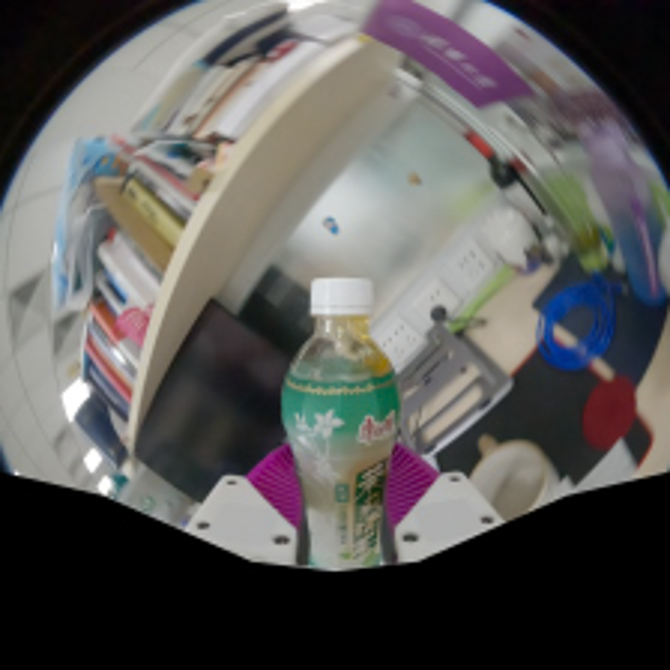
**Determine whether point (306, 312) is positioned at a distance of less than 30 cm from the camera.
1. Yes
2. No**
2.

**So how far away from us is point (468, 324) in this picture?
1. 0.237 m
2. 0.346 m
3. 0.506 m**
3.

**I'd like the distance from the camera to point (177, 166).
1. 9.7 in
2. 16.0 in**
1.

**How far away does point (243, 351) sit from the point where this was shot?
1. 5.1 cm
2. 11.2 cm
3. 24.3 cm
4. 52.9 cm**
4.

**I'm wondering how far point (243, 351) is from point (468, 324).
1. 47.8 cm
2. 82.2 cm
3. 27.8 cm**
1.

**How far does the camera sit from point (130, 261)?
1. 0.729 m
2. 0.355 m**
2.

